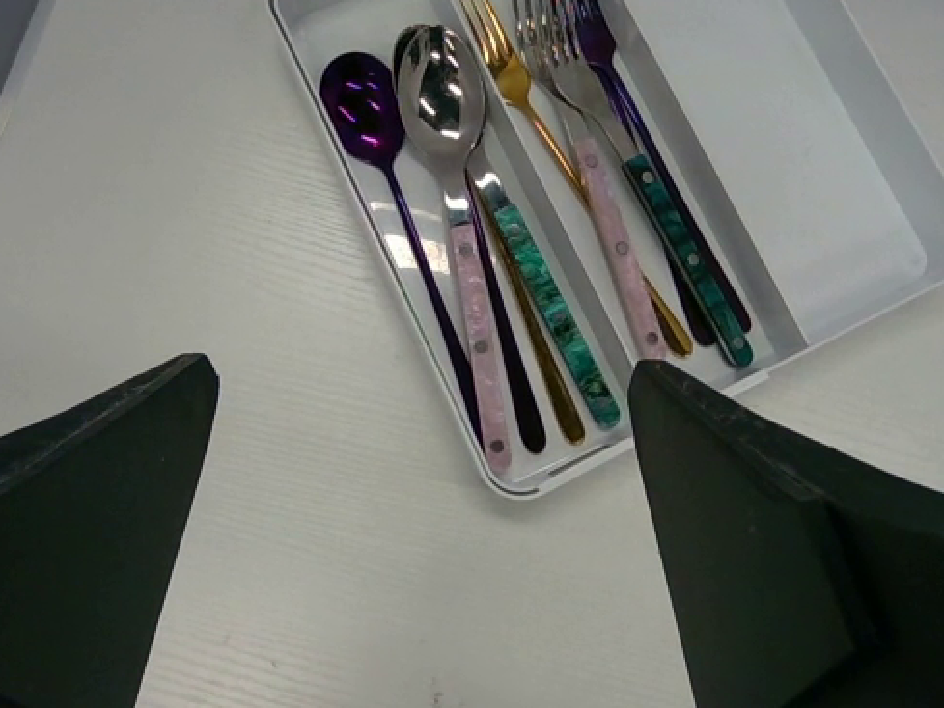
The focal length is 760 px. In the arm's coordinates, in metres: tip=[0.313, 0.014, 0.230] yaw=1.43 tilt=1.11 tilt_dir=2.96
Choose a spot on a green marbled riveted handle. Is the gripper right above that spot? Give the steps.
Green marbled riveted handle: at (545, 294)
Spot straight below the gripper: (401, 425)
Gap right in the image ≈ 0.066 m
Gap up in the image ≈ 0.061 m
Image right, in the arm's axes = (cos(yaw), sin(yaw)) = (cos(1.43), sin(1.43)) = (0.140, 0.990)
Image up, in the arm's axes = (-sin(yaw), cos(yaw)) = (-0.990, 0.140)
Move = gap right × image right + gap up × image up = 0.066 × (0.140, 0.990) + 0.061 × (-0.990, 0.140) = (-0.051, 0.074) m
Target = tip + move = (0.313, 0.014) + (-0.051, 0.074) = (0.262, 0.088) m
Distance to move = √((-0.051)² + 0.074²) = 0.090 m
Lined up (within 0.02 m)? 0.090 ≥ 0.02, so no
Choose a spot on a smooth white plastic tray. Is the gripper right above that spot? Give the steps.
Smooth white plastic tray: at (829, 213)
Spot straight below the gripper: (401, 425)
Gap right in the image ≈ 0.219 m
Gap up in the image ≈ 0.109 m
Image right, in the arm's axes = (cos(yaw), sin(yaw)) = (cos(1.43), sin(1.43)) = (0.140, 0.990)
Image up, in the arm's axes = (-sin(yaw), cos(yaw)) = (-0.990, 0.140)
Move = gap right × image right + gap up × image up = 0.219 × (0.140, 0.990) + 0.109 × (-0.990, 0.140) = (-0.077, 0.232) m
Target = tip + move = (0.313, 0.014) + (-0.077, 0.232) = (0.236, 0.246) m
Distance to move = √((-0.077)² + 0.232²) = 0.244 m
Lined up (within 0.02 m)? 0.244 ≥ 0.02, so no
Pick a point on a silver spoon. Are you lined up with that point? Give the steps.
Silver spoon: at (443, 103)
Spot straight below the gripper: (401, 425)
Gap right in the image ≈ 0.015 m
Gap up in the image ≈ 0.149 m
Image right, in the arm's axes = (cos(yaw), sin(yaw)) = (cos(1.43), sin(1.43)) = (0.140, 0.990)
Image up, in the arm's axes = (-sin(yaw), cos(yaw)) = (-0.990, 0.140)
Move = gap right × image right + gap up × image up = 0.015 × (0.140, 0.990) + 0.149 × (-0.990, 0.140) = (-0.145, 0.036) m
Target = tip + move = (0.313, 0.014) + (-0.145, 0.036) = (0.168, 0.050) m
Distance to move = √((-0.145)² + 0.036²) = 0.149 m
Lined up (within 0.02 m)? 0.149 ≥ 0.02, so no
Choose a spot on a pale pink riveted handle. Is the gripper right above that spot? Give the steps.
Pale pink riveted handle: at (632, 286)
Spot straight below the gripper: (401, 425)
Gap right in the image ≈ 0.109 m
Gap up in the image ≈ 0.066 m
Image right, in the arm's axes = (cos(yaw), sin(yaw)) = (cos(1.43), sin(1.43)) = (0.140, 0.990)
Image up, in the arm's axes = (-sin(yaw), cos(yaw)) = (-0.990, 0.140)
Move = gap right × image right + gap up × image up = 0.109 × (0.140, 0.990) + 0.066 × (-0.990, 0.140) = (-0.050, 0.117) m
Target = tip + move = (0.313, 0.014) + (-0.050, 0.117) = (0.263, 0.131) m
Distance to move = √((-0.050)² + 0.117²) = 0.127 m
Lined up (within 0.02 m)? 0.127 ≥ 0.02, so no
